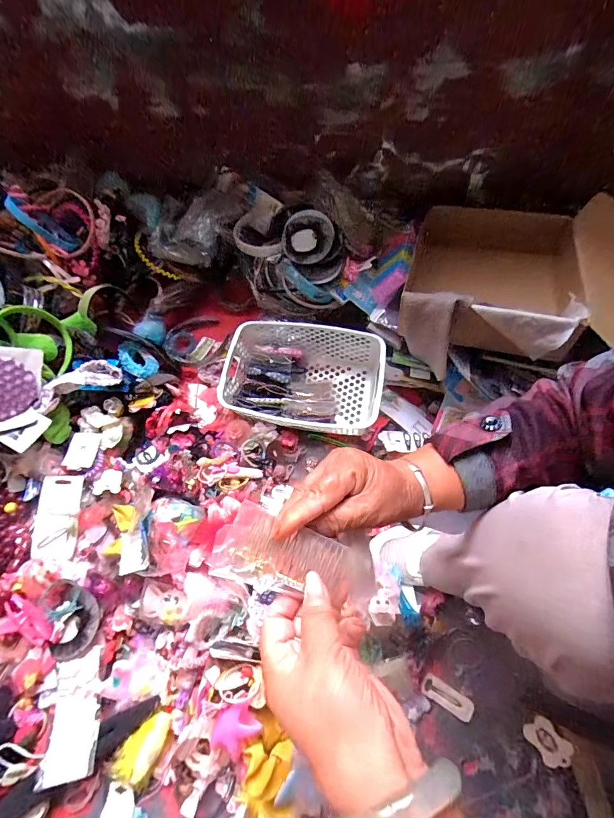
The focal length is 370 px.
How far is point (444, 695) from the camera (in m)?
0.53
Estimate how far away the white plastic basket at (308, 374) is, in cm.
71.5
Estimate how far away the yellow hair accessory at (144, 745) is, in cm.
50.2
